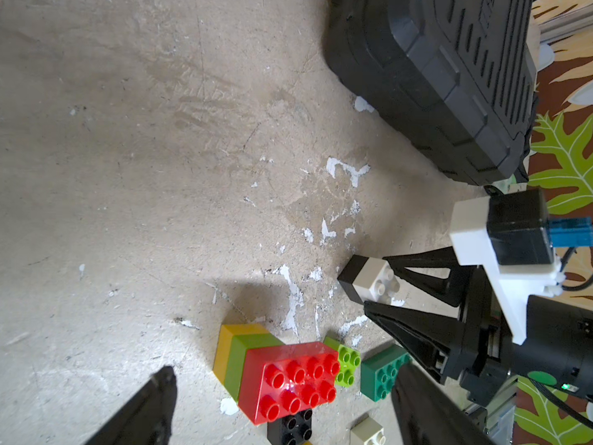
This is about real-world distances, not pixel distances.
1. Any idea how far the point at (242, 53) is from the point at (342, 381)?
Approx. 263 mm
2. Estimate depth: the point at (242, 53).
Approx. 197 mm
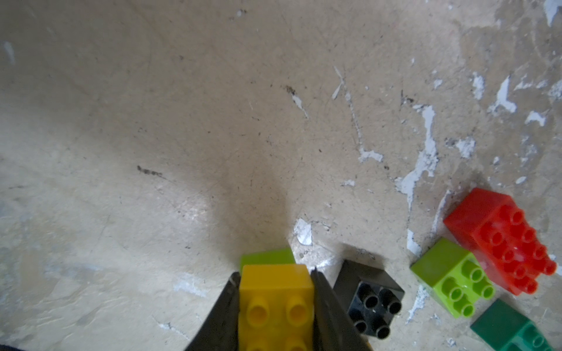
3. Any idea how far the point at (399, 128) is from the point at (440, 90)?
Approx. 32 mm
4. Estimate depth: the point at (399, 128).
Approx. 119 mm
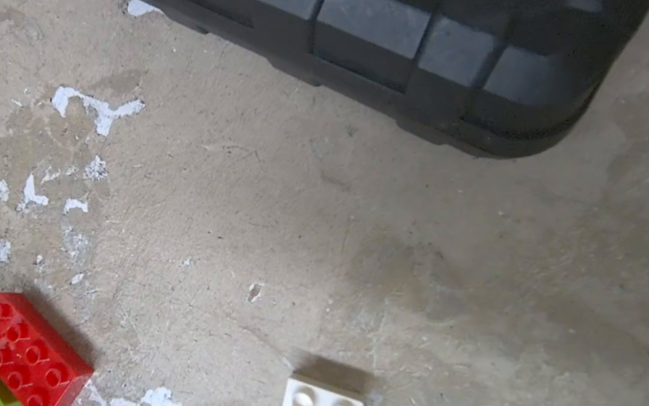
5. Any idea how far the point at (339, 297) is from the point at (278, 232)?
Approx. 40 mm
6. Estimate depth: the point at (227, 216).
Approx. 251 mm
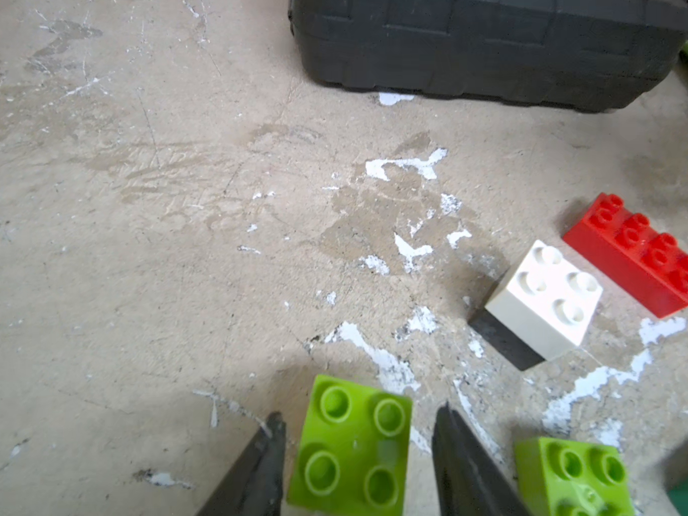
7. Any idea how far the point at (149, 64) is from the point at (177, 21)?
Approx. 53 mm
8. Estimate depth: the point at (638, 173).
Approx. 234 mm
